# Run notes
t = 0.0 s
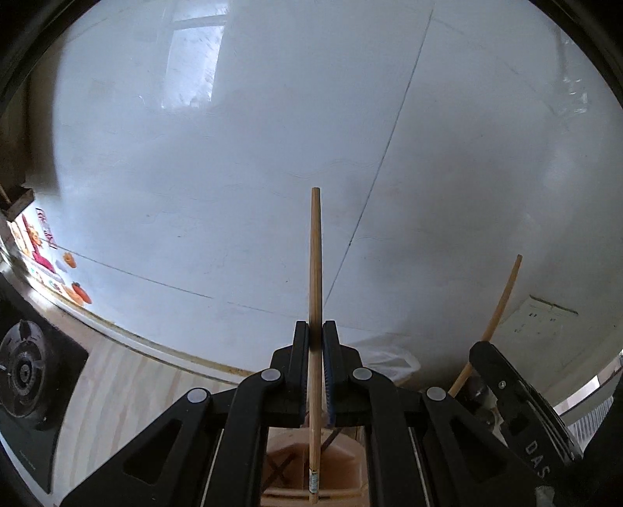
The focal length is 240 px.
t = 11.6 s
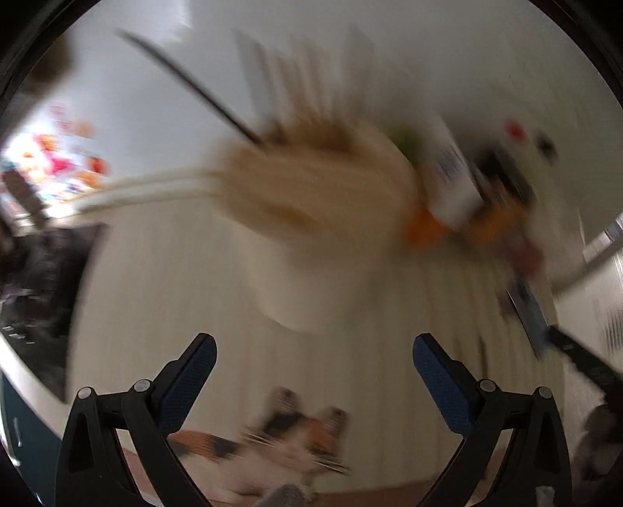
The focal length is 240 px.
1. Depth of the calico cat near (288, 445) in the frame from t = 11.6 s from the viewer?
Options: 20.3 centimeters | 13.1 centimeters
20.3 centimeters
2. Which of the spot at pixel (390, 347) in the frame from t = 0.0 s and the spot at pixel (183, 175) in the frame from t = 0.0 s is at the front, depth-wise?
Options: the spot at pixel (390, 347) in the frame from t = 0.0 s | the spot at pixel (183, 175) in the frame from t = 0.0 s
the spot at pixel (183, 175) in the frame from t = 0.0 s
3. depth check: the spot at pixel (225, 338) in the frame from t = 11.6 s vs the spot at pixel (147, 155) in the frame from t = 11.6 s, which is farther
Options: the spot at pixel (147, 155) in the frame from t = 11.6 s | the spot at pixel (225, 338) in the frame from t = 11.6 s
the spot at pixel (147, 155) in the frame from t = 11.6 s
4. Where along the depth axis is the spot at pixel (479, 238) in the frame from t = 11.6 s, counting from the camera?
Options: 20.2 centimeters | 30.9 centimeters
30.9 centimeters
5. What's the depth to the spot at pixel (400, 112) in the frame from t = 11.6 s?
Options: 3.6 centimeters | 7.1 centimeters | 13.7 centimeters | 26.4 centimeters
26.4 centimeters
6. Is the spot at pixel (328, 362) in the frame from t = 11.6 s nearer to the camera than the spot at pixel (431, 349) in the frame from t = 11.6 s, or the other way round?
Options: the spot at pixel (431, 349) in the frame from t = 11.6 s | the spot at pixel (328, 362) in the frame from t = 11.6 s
the spot at pixel (431, 349) in the frame from t = 11.6 s
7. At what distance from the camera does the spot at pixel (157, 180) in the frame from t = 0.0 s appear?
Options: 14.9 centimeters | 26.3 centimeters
14.9 centimeters
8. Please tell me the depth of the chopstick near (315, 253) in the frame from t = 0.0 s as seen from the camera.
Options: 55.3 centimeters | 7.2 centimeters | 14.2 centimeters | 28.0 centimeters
14.2 centimeters
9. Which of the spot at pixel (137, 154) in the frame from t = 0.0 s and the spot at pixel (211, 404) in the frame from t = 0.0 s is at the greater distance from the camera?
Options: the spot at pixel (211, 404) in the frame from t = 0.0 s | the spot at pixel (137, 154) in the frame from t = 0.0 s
the spot at pixel (137, 154) in the frame from t = 0.0 s
